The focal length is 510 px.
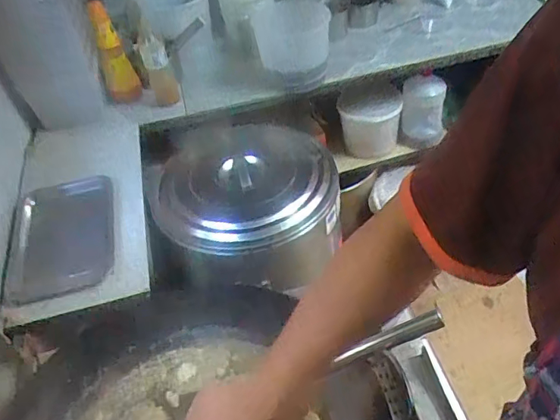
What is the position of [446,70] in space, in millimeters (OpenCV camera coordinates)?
(526, -439, 1573)

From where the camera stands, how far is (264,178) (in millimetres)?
1210

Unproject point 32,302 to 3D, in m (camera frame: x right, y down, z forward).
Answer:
(-0.478, 0.180, 1.021)

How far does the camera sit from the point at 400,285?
1.573 ft

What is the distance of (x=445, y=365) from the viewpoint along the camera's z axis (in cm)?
72.8

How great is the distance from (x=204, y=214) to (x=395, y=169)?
35.38 inches

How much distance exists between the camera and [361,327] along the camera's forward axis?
49.1cm

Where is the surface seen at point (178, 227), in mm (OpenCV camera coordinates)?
(-215, 38, 1097)

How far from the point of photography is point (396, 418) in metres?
0.59

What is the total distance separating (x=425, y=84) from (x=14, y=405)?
134.3 centimetres

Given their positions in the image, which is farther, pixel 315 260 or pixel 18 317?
pixel 315 260

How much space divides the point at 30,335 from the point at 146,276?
0.789 ft

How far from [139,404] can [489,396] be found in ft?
1.68

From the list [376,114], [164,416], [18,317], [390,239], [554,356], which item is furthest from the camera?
[376,114]

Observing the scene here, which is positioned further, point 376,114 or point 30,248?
point 376,114

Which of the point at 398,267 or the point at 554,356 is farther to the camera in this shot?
the point at 398,267

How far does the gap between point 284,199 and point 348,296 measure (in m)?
0.70

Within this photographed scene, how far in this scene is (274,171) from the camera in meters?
1.21

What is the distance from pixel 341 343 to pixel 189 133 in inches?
43.38

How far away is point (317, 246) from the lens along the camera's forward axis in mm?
1167

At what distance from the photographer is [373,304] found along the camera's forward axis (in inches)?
18.97

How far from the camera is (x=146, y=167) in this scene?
151.8 centimetres

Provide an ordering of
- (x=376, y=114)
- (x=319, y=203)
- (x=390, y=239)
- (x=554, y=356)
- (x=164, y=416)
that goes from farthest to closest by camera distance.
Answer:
(x=376, y=114), (x=319, y=203), (x=164, y=416), (x=390, y=239), (x=554, y=356)
